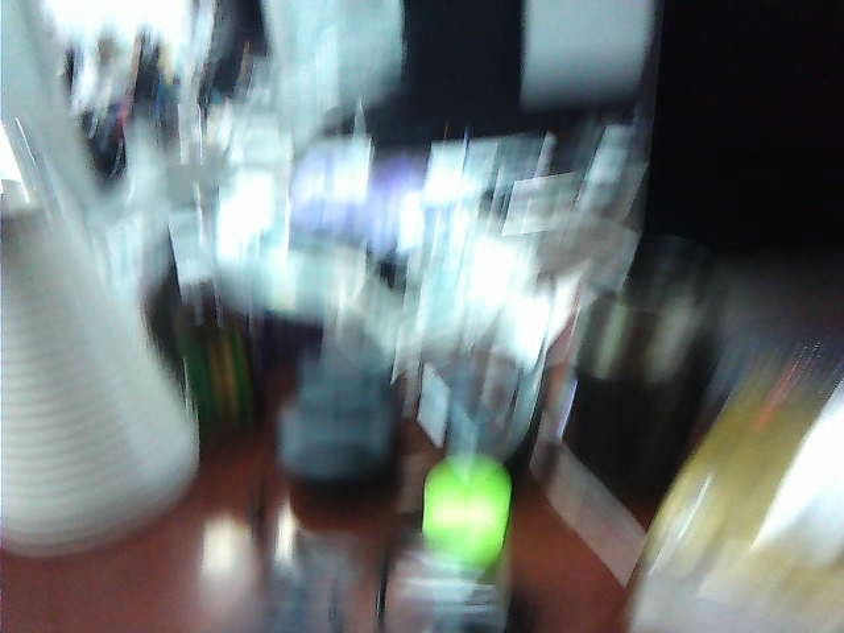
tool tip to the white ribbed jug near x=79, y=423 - 0.437 metres
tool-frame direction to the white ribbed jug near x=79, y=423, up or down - down
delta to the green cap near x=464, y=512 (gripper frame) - right 0.026 metres, then down 0.196 metres, then forward 0.173 metres
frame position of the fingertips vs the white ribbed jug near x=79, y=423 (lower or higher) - lower
